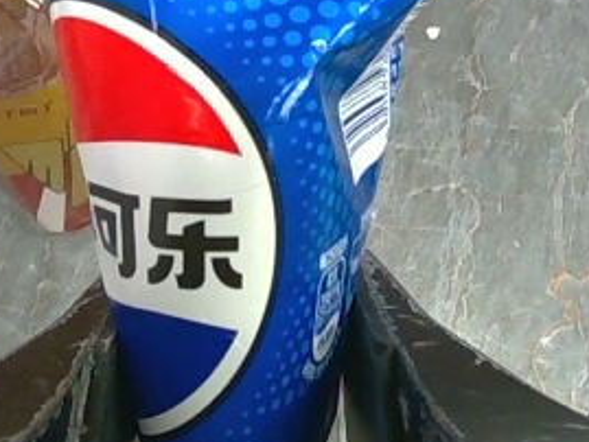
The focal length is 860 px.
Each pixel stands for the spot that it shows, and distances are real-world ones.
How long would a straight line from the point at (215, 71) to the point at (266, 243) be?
2.0 cm
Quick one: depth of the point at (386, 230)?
38.6 cm
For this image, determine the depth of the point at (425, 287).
38.1 cm
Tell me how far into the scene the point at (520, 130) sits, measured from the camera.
40.7 cm
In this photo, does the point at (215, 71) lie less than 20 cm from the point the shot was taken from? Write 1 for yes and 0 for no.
1
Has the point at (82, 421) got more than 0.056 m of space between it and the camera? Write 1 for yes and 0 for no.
1
